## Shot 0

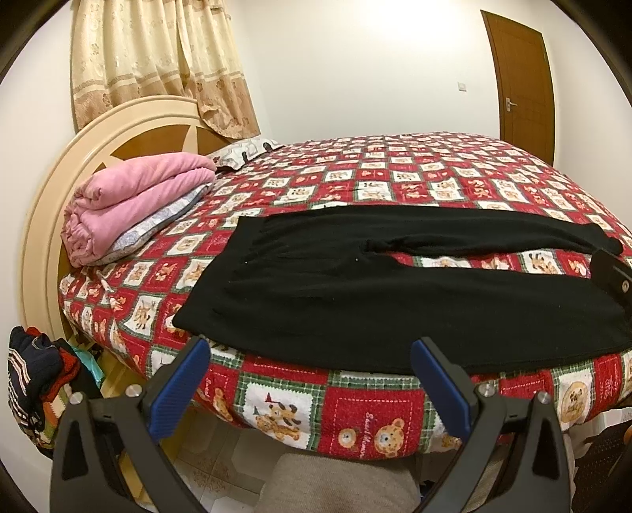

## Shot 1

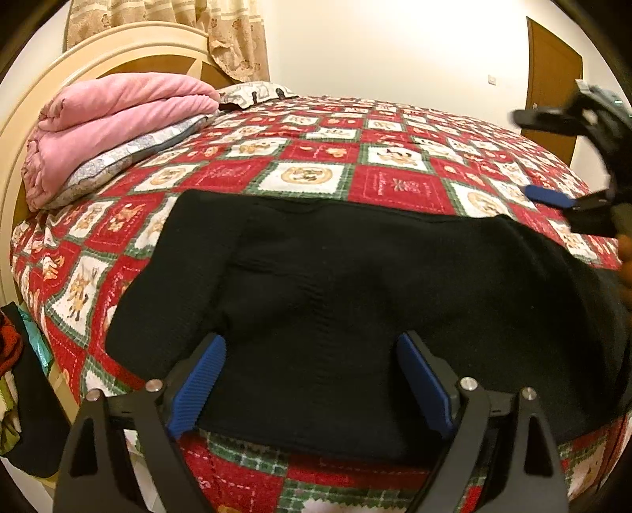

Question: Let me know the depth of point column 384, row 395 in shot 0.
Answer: Somewhere near 0.197 metres.

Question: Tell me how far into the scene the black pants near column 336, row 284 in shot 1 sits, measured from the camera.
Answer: 0.118 metres or so.

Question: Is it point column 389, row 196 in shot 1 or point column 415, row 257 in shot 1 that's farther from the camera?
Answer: It would be point column 389, row 196 in shot 1.

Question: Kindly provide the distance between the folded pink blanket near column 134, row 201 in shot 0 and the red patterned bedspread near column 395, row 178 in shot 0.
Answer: Roughly 0.724 metres.

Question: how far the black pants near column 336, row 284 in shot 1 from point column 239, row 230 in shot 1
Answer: Approximately 0.065 metres.

